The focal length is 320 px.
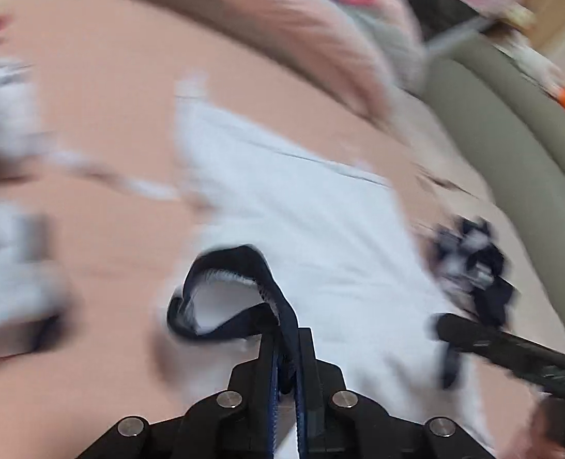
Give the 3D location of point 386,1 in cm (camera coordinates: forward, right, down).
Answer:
(57.0, 23.6, -53.0)

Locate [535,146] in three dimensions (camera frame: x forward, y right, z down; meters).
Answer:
(0.886, 0.941, -0.335)

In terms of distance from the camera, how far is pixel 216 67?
0.460 m

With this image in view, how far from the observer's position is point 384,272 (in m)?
0.377

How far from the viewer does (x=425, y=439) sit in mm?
58

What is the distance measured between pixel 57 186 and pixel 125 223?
0.208 feet

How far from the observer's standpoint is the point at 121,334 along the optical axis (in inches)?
6.58

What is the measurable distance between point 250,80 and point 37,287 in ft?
1.563

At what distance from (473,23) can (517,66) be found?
0.423 meters

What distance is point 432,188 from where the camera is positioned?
0.752 meters

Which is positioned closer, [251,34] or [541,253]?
[251,34]

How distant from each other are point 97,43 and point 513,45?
1.630 meters

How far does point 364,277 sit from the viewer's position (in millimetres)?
344

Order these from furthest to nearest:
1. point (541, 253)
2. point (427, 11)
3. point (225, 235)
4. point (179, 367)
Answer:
point (427, 11) → point (541, 253) → point (225, 235) → point (179, 367)

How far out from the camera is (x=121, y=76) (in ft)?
1.022

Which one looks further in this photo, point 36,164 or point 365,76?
point 365,76

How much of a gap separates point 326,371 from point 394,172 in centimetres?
61.7

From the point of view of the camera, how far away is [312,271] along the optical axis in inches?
11.77

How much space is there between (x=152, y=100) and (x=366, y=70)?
50.4 cm

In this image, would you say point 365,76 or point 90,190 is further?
point 365,76

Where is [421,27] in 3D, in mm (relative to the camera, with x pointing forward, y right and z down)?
(1358, 739, -1108)

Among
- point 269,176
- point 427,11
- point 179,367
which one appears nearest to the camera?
point 179,367

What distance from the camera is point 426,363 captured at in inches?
12.56
